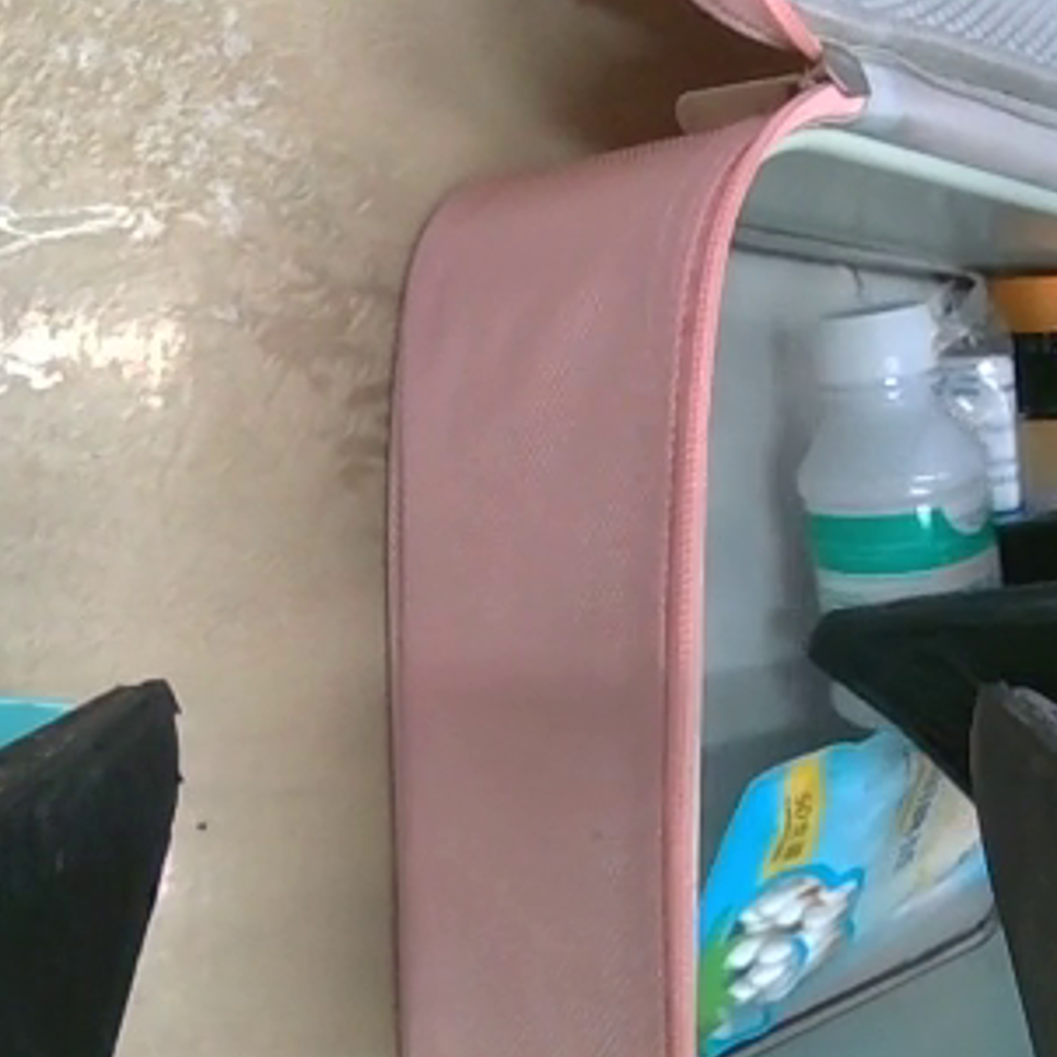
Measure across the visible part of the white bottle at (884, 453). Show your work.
Physical size ≈ 4.5 cm
Edge pixels: (803, 466), (979, 439)
Size in the image = √((979 − 803)² + (466 − 439)²) = 178 px
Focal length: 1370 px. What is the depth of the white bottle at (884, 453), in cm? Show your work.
Distance = focal length × physical size / size in the image = 1370 × 4.5 / 178 = 34.6 cm
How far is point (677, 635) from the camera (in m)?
0.217
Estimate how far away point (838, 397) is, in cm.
34.6
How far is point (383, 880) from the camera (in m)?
0.275
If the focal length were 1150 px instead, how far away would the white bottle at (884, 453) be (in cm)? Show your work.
Distance = focal length × physical size / size in the image = 1150 × 4.5 / 178 = 29.1 cm
